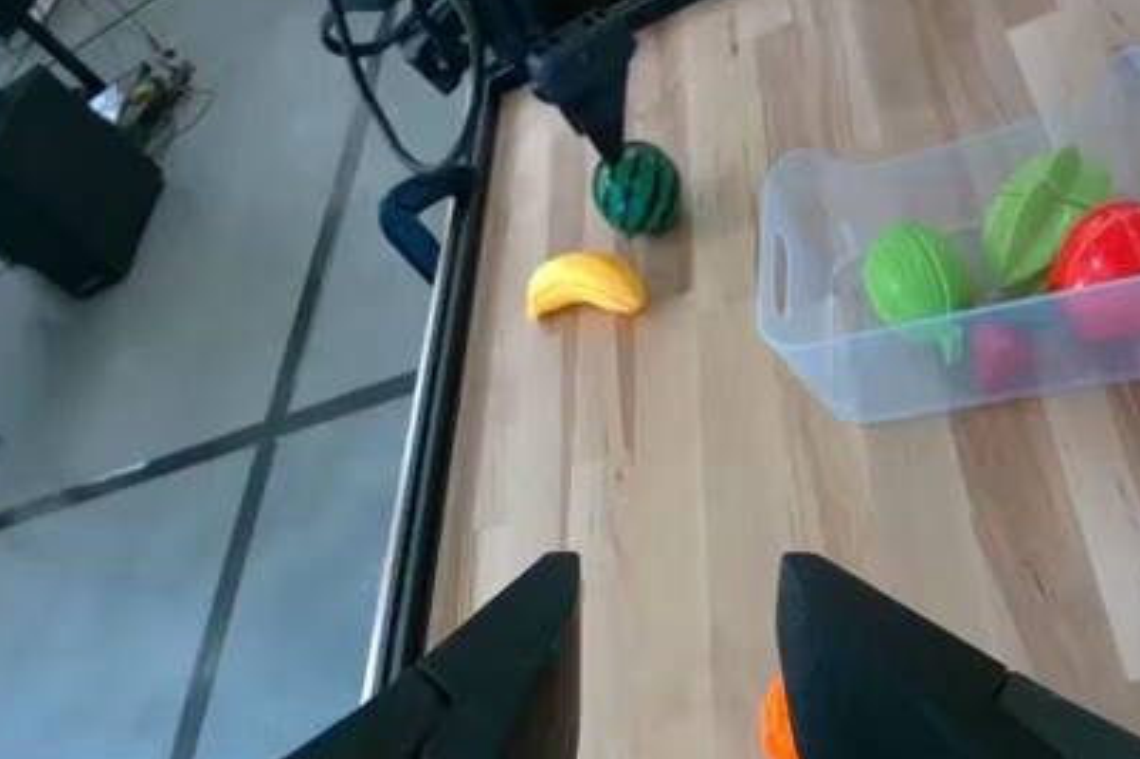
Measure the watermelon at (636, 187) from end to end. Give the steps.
True size ≈ 6.0 cm
Endpoints: (636, 143), (636, 234)
Size in pixels = 234 − 143 = 91 px
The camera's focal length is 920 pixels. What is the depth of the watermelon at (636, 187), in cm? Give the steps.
Depth = focal length × true size ÷ size in pixels = 920 × 6.0 ÷ 91 = 60.7 cm
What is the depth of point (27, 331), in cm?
341.1
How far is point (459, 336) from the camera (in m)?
0.69
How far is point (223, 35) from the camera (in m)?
4.10
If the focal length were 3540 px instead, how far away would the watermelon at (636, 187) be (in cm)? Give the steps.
Depth = focal length × true size ÷ size in pixels = 3540 × 6.0 ÷ 91 = 233.4 cm
